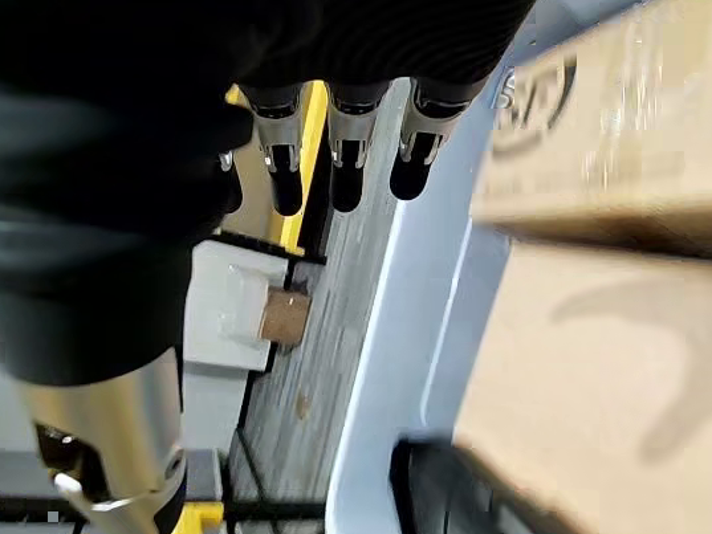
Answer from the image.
Prompt: depth of the spot at x=454, y=463
[1] 6.9 in
[2] 26.4 in
[3] 13.5 in
Response: 3

Prompt: how far away is the spot at x=386, y=420 from the camera in this shot
[1] 9.0 in
[2] 15.2 in
Response: 2

Prompt: Say the depth of the spot at x=499, y=178.
[1] 33.5 in
[2] 13.3 in
[3] 53.3 in
[4] 21.1 in
Response: 2

Prompt: Does the spot at x=598, y=444 sit beyond the 6 in mark from the camera?
[1] Yes
[2] No
Response: 1

Prompt: How much distance separates the camera from the spot at x=649, y=228?
[1] 44.3 in
[2] 9.9 in
[3] 26.9 in
[4] 16.4 in
Response: 2

